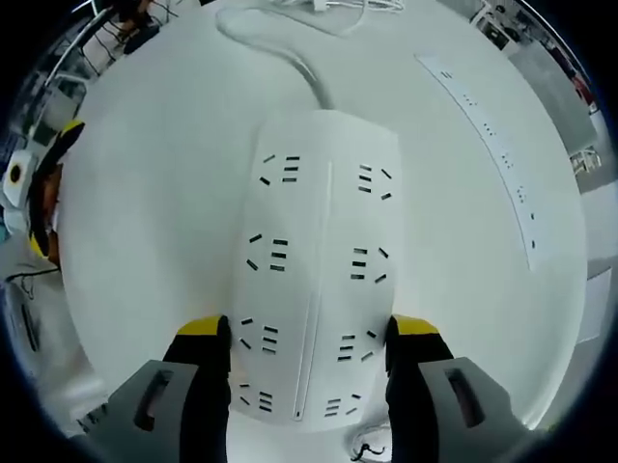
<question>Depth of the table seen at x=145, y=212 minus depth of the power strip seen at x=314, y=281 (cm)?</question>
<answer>2.8 cm</answer>
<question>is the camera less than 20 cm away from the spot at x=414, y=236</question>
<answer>Yes</answer>
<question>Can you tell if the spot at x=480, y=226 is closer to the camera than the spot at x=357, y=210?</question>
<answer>No</answer>
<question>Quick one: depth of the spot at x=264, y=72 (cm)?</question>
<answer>14.7 cm</answer>
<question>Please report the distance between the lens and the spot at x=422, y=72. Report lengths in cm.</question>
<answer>15.1 cm</answer>
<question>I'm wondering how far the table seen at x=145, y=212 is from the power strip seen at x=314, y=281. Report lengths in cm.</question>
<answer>14.9 cm</answer>
